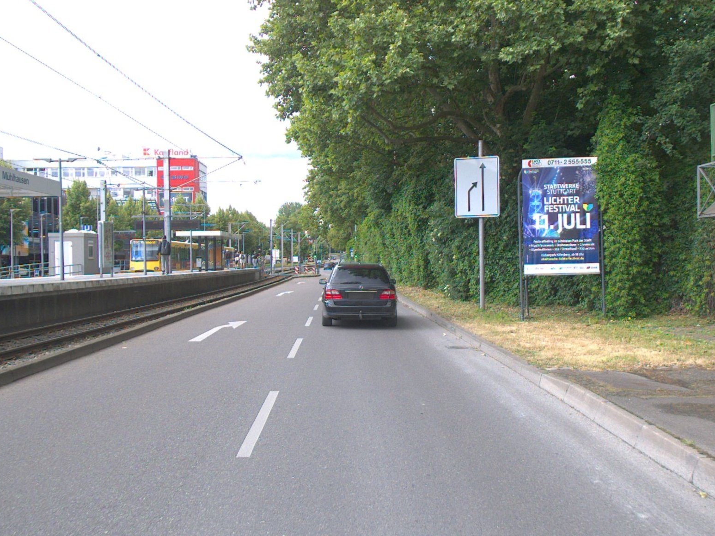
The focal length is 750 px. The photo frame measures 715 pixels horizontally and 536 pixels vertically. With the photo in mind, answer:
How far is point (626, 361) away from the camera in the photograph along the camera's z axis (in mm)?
9877

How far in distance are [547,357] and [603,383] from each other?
7.71ft

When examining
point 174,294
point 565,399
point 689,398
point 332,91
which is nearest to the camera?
point 689,398

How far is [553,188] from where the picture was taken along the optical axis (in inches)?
696

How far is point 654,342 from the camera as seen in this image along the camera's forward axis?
11.9 meters

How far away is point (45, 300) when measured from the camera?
21477 mm

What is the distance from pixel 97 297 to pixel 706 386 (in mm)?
21602

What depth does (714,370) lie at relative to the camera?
907cm

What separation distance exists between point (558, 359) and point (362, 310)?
21.7 ft

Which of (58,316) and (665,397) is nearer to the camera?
(665,397)

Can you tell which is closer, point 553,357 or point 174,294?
point 553,357

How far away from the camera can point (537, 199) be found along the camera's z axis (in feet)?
58.2

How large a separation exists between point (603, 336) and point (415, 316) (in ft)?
25.2

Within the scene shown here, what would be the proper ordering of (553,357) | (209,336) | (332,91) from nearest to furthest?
(553,357) → (209,336) → (332,91)

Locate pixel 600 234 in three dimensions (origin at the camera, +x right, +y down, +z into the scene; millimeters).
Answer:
(5862, -783, 17818)

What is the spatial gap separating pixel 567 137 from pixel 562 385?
14.8m

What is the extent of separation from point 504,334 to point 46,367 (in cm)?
781

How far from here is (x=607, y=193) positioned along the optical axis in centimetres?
1727

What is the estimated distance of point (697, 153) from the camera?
20.7 m

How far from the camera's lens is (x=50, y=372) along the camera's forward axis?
1019cm

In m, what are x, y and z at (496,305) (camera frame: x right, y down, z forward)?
(4.12, 1.05, 22.11)

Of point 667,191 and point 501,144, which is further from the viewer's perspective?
point 501,144

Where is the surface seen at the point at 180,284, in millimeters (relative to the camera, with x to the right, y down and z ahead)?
(-8933, 784, 38051)
